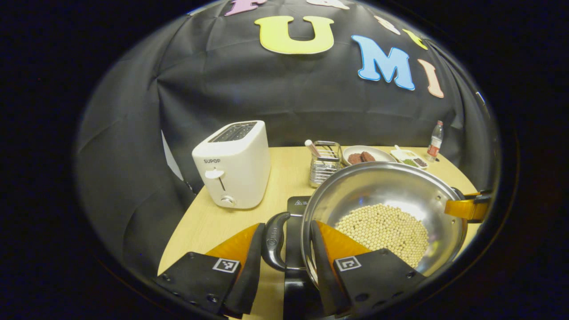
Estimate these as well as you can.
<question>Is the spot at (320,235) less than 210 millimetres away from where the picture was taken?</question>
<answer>yes</answer>
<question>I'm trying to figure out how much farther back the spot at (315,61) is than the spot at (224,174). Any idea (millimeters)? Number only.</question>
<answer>161</answer>
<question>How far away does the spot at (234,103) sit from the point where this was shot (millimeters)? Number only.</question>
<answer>502</answer>
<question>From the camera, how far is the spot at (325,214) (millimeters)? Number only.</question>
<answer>189</answer>
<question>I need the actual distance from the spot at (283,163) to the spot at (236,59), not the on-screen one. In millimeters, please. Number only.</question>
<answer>515</answer>
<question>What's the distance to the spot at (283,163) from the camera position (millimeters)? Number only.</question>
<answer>506</answer>
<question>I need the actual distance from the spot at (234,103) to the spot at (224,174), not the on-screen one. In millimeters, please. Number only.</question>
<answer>392</answer>
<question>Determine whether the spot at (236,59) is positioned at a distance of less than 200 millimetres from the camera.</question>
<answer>no</answer>
